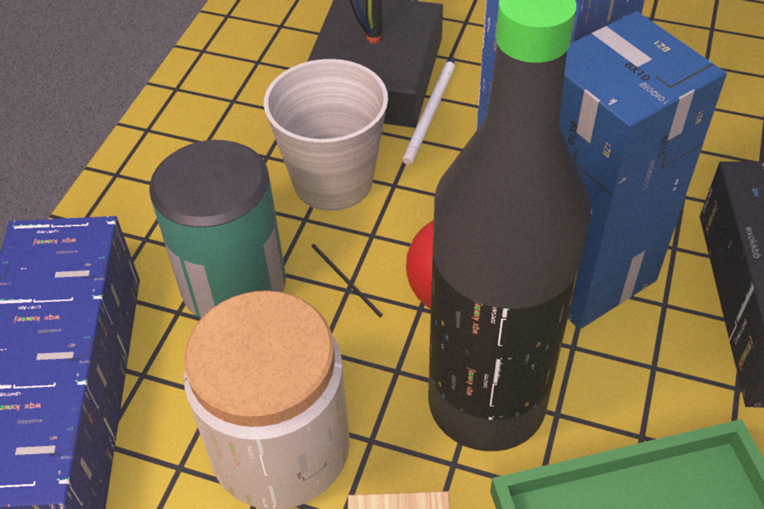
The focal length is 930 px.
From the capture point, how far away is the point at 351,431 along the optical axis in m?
0.585

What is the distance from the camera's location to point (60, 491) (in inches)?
19.20

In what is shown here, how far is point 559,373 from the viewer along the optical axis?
23.96 inches

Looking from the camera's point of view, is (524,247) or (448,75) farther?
(448,75)

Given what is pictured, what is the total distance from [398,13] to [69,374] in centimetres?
42.1

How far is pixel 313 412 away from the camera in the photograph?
487 mm

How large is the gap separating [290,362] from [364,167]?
0.224 metres

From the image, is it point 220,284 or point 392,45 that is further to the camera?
point 392,45

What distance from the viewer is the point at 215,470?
21.49 inches

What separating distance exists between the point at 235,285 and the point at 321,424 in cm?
14.1

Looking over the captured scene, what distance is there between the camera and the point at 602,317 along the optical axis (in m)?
0.636

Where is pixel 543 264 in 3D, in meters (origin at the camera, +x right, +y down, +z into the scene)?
(0.075, 0.005, 0.434)

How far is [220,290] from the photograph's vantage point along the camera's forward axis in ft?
1.982

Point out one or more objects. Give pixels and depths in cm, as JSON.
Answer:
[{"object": "can", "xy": [218, 223], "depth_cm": 55.6}]

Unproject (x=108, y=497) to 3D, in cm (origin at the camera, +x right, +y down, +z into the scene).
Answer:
(-16.4, 14.6, 56.1)

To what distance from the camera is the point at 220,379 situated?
480mm

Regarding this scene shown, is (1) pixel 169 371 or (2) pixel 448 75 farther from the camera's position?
(2) pixel 448 75

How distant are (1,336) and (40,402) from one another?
0.056m
